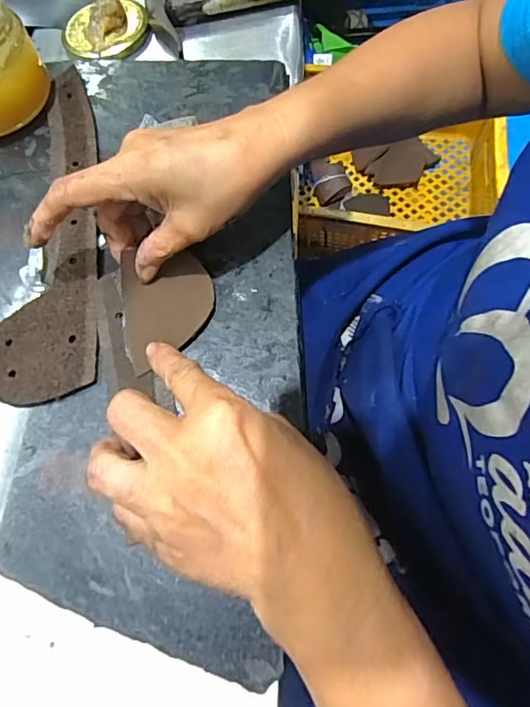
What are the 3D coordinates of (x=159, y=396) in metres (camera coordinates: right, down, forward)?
(-0.057, 0.017, 0.278)

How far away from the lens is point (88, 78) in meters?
0.327

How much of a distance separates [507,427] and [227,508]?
0.359ft

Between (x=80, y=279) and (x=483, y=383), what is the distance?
218 mm

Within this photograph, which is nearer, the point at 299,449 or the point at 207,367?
the point at 299,449

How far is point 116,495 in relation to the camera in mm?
224

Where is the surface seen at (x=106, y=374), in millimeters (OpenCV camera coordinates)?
(-88, 6, 282)

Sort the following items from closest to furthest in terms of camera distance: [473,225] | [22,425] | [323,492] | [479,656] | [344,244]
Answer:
[323,492], [22,425], [479,656], [473,225], [344,244]

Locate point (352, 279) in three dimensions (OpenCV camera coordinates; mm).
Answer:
(69, -66, 407)

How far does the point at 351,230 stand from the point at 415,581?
0.656 metres

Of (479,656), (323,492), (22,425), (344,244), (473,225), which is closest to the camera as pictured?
(323,492)

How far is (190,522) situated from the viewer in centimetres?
21.6

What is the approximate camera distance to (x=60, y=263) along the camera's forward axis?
0.292 metres

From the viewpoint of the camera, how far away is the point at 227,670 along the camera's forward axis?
25.7cm

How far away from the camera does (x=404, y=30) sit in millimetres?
279

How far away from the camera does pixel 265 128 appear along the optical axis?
0.235m

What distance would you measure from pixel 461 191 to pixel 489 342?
0.888 metres

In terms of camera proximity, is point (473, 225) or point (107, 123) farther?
point (473, 225)

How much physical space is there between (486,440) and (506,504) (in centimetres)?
2.3

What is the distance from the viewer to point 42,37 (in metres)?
0.402

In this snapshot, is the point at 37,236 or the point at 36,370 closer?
the point at 37,236

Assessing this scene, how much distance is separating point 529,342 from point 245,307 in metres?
0.148

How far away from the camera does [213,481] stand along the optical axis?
0.701 ft
